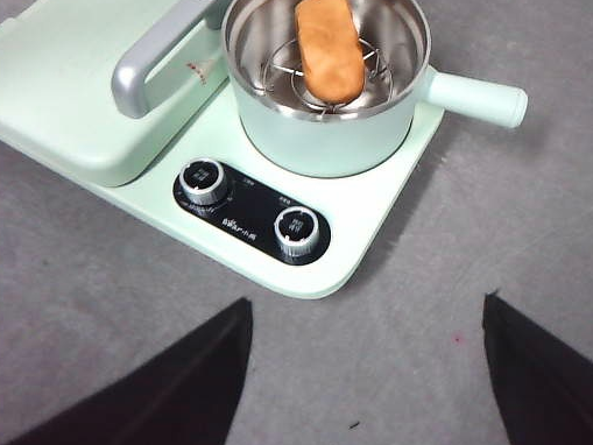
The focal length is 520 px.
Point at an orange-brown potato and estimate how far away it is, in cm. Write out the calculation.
Location: (327, 35)
Edge pixels: (301, 52), (357, 43)
Size in pixels = sqrt((357 - 301)**2 + (52 - 43)**2) = 57 px
Real size ~ 4.3 cm
Depth = focal length * real size / size in pixels = 520 * 4.3 / 57 = 39.2 cm
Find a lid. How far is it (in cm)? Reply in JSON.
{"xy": [53, 56], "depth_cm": 42.9}
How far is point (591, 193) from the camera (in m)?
0.51
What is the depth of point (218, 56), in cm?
44.8
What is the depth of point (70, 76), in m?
0.42
